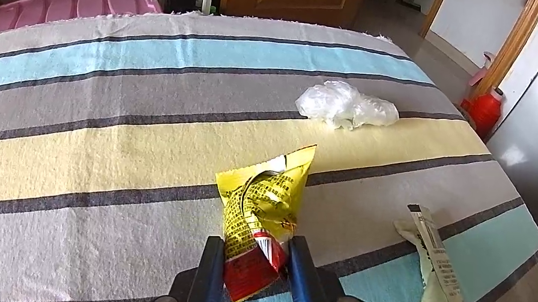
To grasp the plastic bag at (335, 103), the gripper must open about 27 mm.
